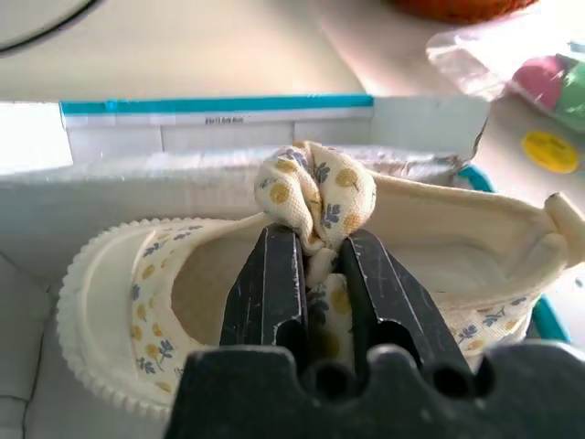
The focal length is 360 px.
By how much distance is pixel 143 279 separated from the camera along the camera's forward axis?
0.400 ft

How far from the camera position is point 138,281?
12.2 cm

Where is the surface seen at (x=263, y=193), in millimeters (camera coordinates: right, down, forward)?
(-6, -6, 90)

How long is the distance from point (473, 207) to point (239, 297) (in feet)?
0.26

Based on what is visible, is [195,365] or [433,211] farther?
[433,211]

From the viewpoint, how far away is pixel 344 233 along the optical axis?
8.8 centimetres

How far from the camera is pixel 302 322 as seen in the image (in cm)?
6.3

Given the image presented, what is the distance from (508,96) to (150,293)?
1.176 ft

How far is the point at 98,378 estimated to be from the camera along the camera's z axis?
118mm

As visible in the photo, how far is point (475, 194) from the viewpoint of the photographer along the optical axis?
10.8 centimetres

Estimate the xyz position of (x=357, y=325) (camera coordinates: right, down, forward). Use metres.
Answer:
(0.013, 0.020, 0.069)

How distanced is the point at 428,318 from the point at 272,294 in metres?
0.03

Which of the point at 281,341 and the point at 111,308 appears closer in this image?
the point at 281,341

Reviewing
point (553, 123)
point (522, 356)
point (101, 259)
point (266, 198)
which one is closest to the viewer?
point (522, 356)

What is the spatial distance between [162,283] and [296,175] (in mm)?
59

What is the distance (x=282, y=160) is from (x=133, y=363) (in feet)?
0.27

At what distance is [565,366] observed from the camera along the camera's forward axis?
0.05 m

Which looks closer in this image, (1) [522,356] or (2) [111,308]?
(1) [522,356]

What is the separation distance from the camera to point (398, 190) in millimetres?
109

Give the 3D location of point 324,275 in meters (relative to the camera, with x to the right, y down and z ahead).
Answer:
(0.009, 0.013, 0.086)

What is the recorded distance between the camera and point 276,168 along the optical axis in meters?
0.09

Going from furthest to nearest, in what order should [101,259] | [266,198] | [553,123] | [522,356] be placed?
[553,123] > [101,259] > [266,198] > [522,356]

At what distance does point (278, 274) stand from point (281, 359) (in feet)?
0.06
